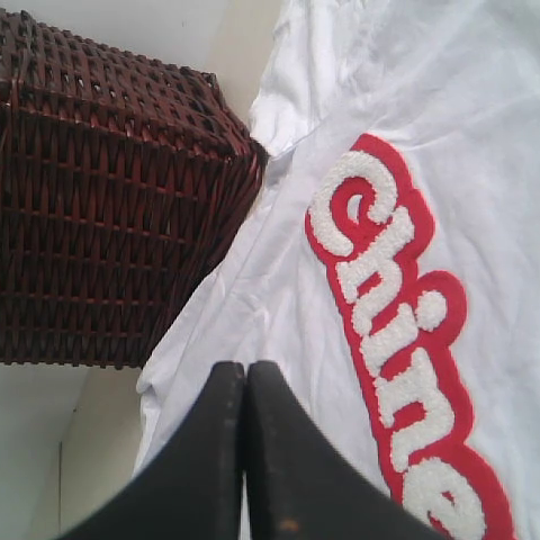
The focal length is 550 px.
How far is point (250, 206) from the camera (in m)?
0.495
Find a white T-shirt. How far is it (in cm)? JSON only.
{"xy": [415, 261], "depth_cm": 29.0}
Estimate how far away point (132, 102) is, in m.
0.461
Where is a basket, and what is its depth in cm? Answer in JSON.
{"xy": [72, 179], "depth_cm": 44.0}
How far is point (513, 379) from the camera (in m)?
0.231
